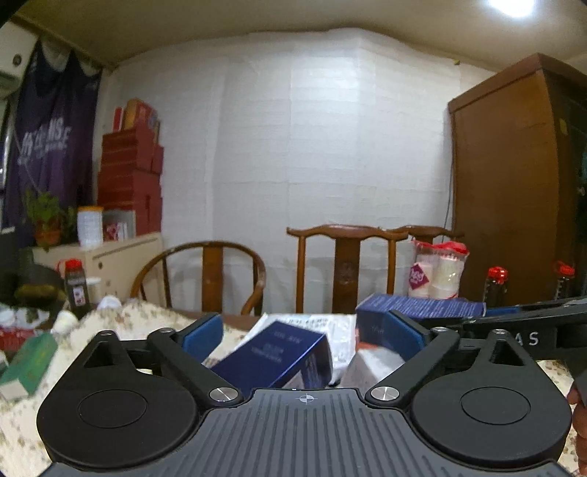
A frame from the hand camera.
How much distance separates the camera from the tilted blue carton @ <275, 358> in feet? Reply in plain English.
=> 0.7 feet, roughly.
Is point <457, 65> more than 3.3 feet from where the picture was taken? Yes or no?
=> yes
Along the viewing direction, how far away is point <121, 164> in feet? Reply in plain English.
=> Roughly 3.6 feet from the viewpoint.
